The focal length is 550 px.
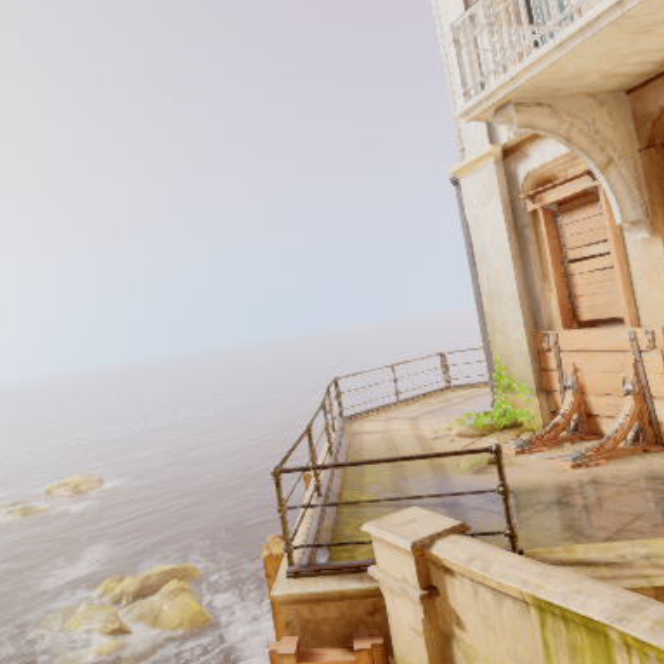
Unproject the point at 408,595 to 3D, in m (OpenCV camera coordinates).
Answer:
(0.52, 1.91, 4.21)

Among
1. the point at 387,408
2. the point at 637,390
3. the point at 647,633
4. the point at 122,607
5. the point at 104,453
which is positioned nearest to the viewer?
the point at 647,633

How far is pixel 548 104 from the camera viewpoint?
688cm

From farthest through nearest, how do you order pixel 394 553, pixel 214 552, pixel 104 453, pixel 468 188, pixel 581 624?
1. pixel 104 453
2. pixel 214 552
3. pixel 468 188
4. pixel 394 553
5. pixel 581 624

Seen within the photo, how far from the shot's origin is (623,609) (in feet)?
10.0

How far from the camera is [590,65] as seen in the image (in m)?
6.21

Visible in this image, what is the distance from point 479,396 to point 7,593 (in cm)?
2751

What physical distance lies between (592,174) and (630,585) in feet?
18.0

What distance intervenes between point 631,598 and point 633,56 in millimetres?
5551

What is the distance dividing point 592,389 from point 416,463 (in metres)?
2.78

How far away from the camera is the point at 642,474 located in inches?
274

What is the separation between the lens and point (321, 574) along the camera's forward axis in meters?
5.14

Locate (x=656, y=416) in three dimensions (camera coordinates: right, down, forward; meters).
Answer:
(4.14, 1.08, 7.83)

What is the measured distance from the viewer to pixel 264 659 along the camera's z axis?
777 inches

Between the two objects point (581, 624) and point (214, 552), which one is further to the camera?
point (214, 552)

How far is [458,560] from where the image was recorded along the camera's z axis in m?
3.89

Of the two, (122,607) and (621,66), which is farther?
(122,607)

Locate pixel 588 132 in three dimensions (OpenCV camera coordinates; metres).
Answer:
(3.08, -2.46, 7.12)

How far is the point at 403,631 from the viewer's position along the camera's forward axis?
14.6ft

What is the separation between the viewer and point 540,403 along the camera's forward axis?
951 cm

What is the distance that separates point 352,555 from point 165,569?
2238 cm

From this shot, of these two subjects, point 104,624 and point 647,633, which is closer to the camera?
point 647,633

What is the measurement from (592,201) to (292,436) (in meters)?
53.5
